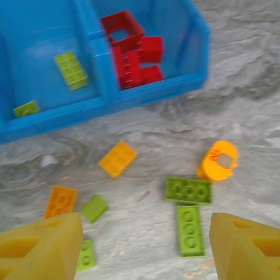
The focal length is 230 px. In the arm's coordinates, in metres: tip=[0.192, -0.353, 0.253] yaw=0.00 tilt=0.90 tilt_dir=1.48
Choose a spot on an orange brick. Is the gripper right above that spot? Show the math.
Orange brick: pixel (62, 201)
Going straight down, the gripper lands at: (126, 242)
Offset right in the picture ~ -0.085 m
Offset up in the picture ~ 0.047 m
Picture right, in the arm's axes = (cos(yaw), sin(yaw)) = (cos(0.00), sin(0.00)) = (1.000, 0.000)
Picture up, in the arm's axes = (-sin(yaw), cos(yaw)) = (0.000, 1.000)
Move = offset right * picture right + offset up * picture up = -0.085 * (1.000, 0.000) + 0.047 * (0.000, 1.000) = (-0.085, 0.047) m
Goal = tip + move = (0.192, -0.353) + (-0.085, 0.047) = (0.107, -0.306) m
Distance to move = sqrt((-0.085)**2 + 0.047**2) = 0.097 m
Lined up (within 0.02 m)? 0.097 >= 0.02, so no
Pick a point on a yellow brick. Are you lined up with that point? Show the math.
Yellow brick: pixel (118, 158)
Going straight down, the gripper lands at: (126, 242)
Offset right in the picture ~ -0.016 m
Offset up in the picture ~ 0.108 m
Picture right, in the arm's axes = (cos(yaw), sin(yaw)) = (cos(0.00), sin(0.00)) = (1.000, 0.000)
Picture up, in the arm's axes = (-sin(yaw), cos(yaw)) = (0.000, 1.000)
Move = offset right * picture right + offset up * picture up = -0.016 * (1.000, 0.000) + 0.108 * (0.000, 1.000) = (-0.016, 0.108) m
Goal = tip + move = (0.192, -0.353) + (-0.016, 0.108) = (0.176, -0.245) m
Distance to move = sqrt((-0.016)**2 + 0.108**2) = 0.109 m
Lined up (within 0.02 m)? 0.109 >= 0.02, so no
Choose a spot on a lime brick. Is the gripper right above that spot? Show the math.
Lime brick: pixel (71, 70)
Going straight down, the gripper lands at: (126, 242)
Offset right in the picture ~ -0.101 m
Offset up in the picture ~ 0.255 m
Picture right, in the arm's axes = (cos(yaw), sin(yaw)) = (cos(0.00), sin(0.00)) = (1.000, 0.000)
Picture up, in the arm's axes = (-sin(yaw), cos(yaw)) = (0.000, 1.000)
Move = offset right * picture right + offset up * picture up = -0.101 * (1.000, 0.000) + 0.255 * (0.000, 1.000) = (-0.101, 0.255) m
Goal = tip + move = (0.192, -0.353) + (-0.101, 0.255) = (0.091, -0.098) m
Distance to move = sqrt((-0.101)**2 + 0.255**2) = 0.274 m
Lined up (within 0.02 m)? 0.274 >= 0.02, so no
